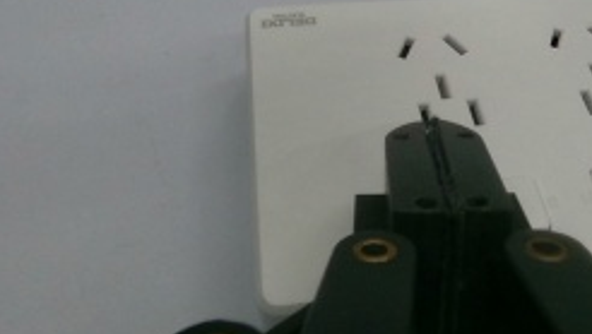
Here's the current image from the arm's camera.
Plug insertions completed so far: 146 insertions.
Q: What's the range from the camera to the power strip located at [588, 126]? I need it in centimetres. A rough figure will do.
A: 12 cm
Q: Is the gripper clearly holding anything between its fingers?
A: No, nothing can be seen held there
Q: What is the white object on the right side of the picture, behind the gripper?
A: It is a white power strip with slotted sockets.
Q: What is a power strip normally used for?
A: Plugging in several electrical devices
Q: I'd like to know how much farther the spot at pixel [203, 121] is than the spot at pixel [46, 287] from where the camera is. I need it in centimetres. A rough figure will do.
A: 2 cm
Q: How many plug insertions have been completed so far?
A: 146 insertions
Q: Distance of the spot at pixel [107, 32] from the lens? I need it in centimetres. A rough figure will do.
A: 18 cm
